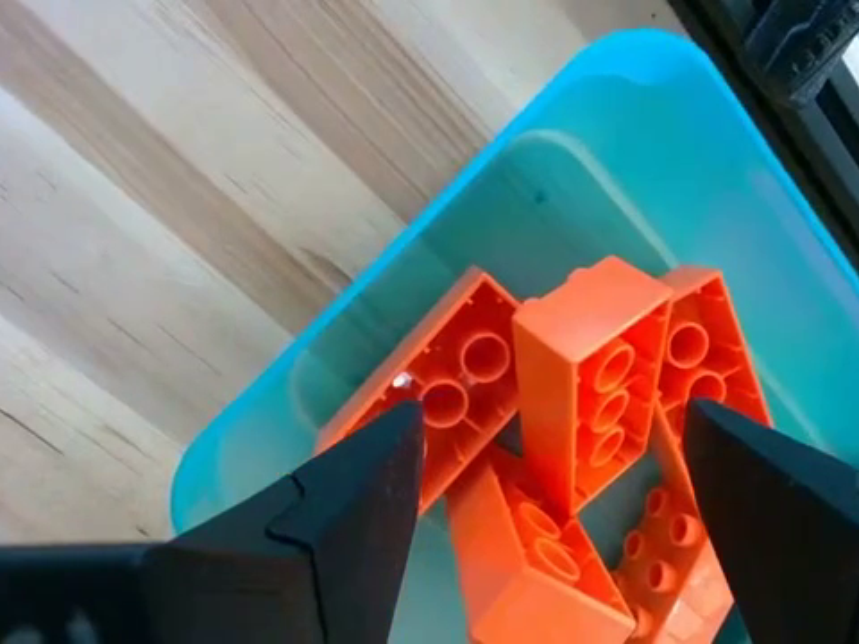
lateral gap from the gripper to the teal bin at x=630, y=170: Right by 2.6 centimetres
Fingers up or down in cam image for the teal bin at x=630, y=170: Up
forward TCP travel left to the teal bin at x=630, y=170: 8.0 centimetres
